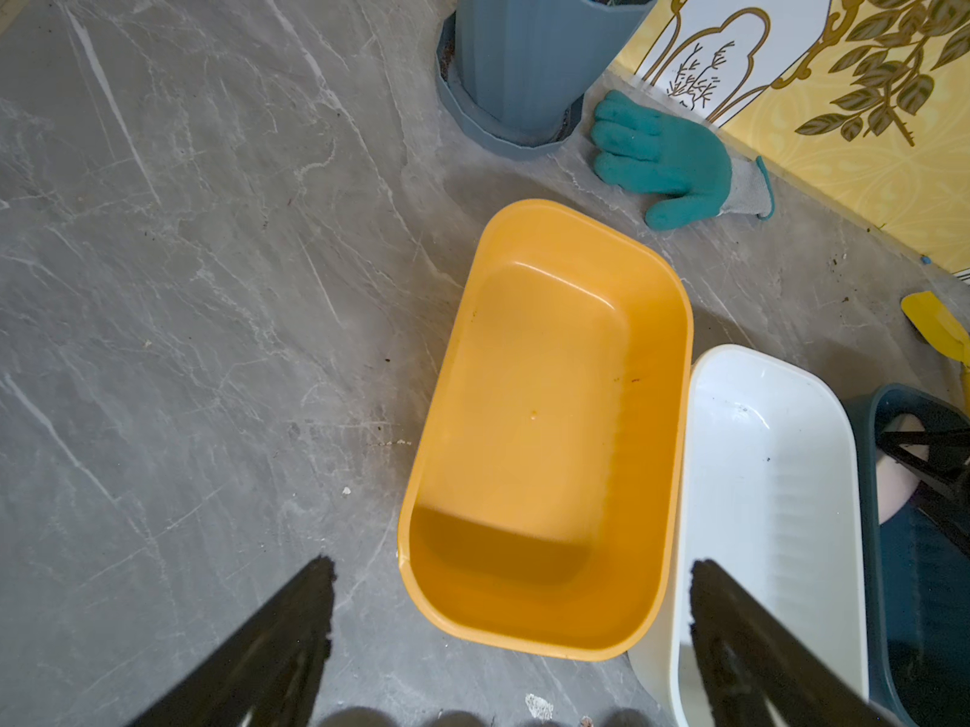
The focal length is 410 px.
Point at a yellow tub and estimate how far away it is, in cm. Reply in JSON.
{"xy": [541, 495], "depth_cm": 29.1}
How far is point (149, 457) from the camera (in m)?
0.225
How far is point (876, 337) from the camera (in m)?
0.463
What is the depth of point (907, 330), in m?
0.487
